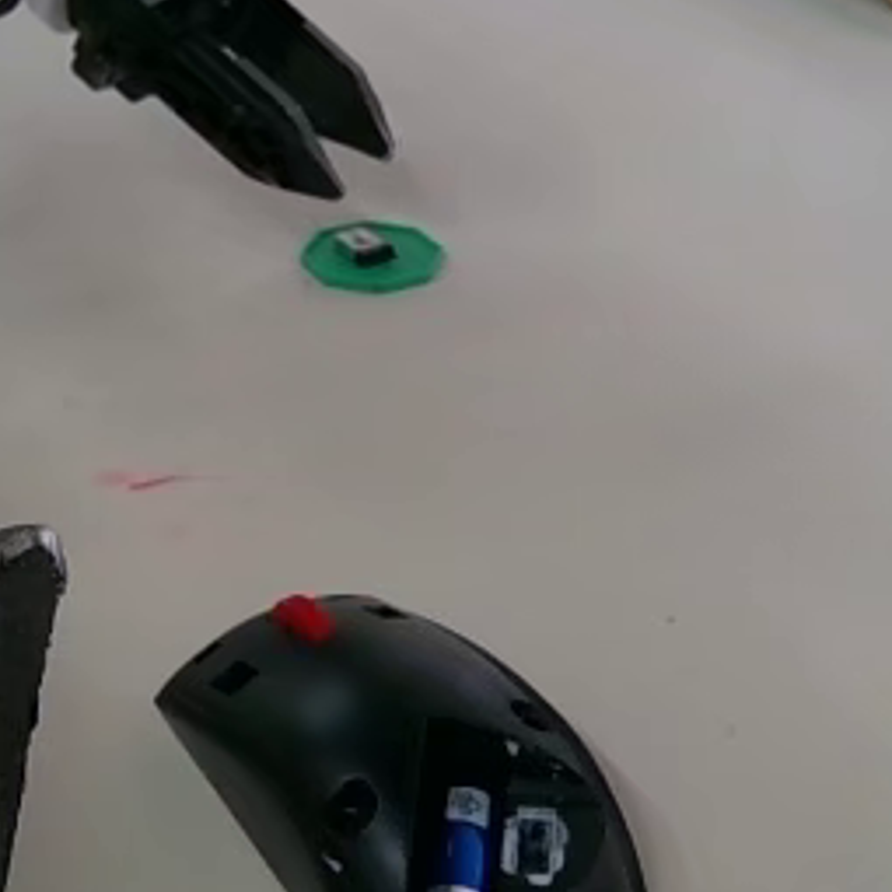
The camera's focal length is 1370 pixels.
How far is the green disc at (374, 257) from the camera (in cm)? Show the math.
Physical size ≈ 4.7 cm
Edge pixels: (302, 257), (442, 257)
Size in pixels = 442 - 302 = 140 px
Depth = focal length * physical size / size in pixels = 1370 * 4.7 / 140 = 46.0 cm
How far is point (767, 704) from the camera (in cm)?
29.1
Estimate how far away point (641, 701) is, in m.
0.292
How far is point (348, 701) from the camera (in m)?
0.254
